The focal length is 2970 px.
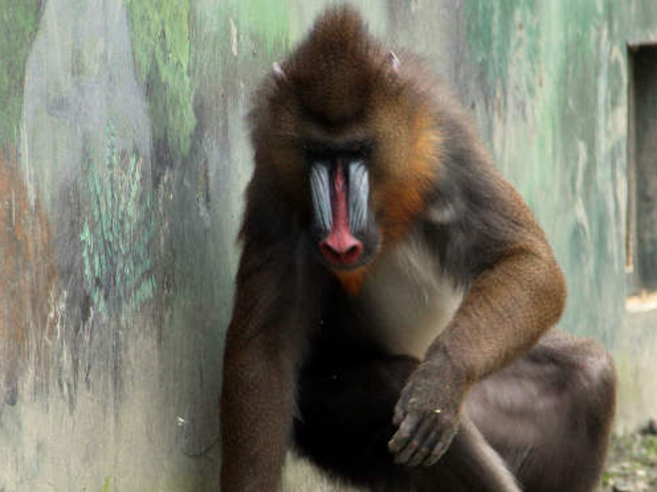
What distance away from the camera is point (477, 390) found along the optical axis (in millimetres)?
9737

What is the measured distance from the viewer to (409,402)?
814cm

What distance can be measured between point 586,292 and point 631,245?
6.71 feet

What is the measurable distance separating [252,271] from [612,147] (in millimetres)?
5691

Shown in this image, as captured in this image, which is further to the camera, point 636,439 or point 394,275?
point 636,439

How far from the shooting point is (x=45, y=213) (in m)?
7.44

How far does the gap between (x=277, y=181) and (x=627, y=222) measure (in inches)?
268

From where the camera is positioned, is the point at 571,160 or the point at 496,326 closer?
the point at 496,326

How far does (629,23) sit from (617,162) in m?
0.66

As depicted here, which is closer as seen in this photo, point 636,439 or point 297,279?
point 297,279

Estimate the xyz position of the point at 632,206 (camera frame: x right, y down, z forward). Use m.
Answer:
(1.56, -0.20, 15.26)

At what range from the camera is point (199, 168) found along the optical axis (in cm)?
889

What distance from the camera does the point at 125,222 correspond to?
320 inches

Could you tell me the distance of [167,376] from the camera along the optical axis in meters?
8.50

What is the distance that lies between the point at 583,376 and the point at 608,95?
4.08m

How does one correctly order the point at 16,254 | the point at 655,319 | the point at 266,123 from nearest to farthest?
the point at 16,254, the point at 266,123, the point at 655,319

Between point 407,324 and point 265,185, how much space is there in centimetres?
104

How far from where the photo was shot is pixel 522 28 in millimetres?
12365

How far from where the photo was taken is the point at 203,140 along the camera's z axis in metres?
8.91

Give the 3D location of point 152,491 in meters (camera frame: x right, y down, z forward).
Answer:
(-0.49, 0.69, 8.29)

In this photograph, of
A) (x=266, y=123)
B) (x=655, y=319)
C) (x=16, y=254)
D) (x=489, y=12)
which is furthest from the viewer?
(x=655, y=319)

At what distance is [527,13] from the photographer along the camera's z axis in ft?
40.9

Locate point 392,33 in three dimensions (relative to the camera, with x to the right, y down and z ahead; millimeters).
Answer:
(231, -763, 10694)
